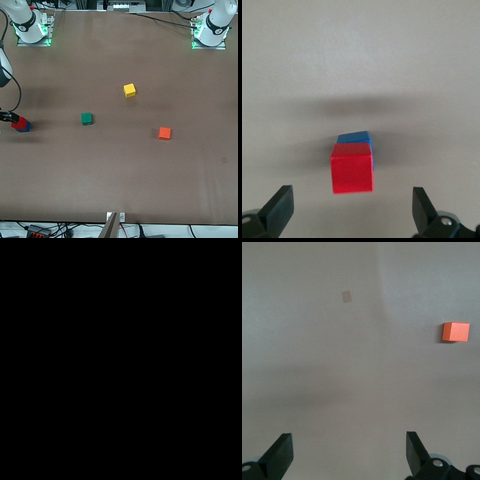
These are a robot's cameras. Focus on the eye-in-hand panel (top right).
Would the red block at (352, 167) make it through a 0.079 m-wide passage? yes
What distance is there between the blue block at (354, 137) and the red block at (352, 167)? 0.075 m
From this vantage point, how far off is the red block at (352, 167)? 0.240 m
